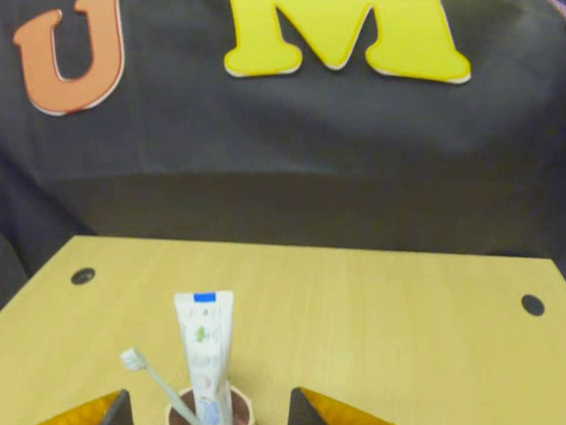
<question>Is the camera closer to the spot at pixel (191,139) than to the toothpaste tube?</question>
<answer>No.</answer>
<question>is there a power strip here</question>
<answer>No.</answer>
<question>How far apart are the spot at pixel (30,84) and the wooden table near (390,320) in real space, point to point, in centimetres?</question>
<answer>83.4 cm.</answer>
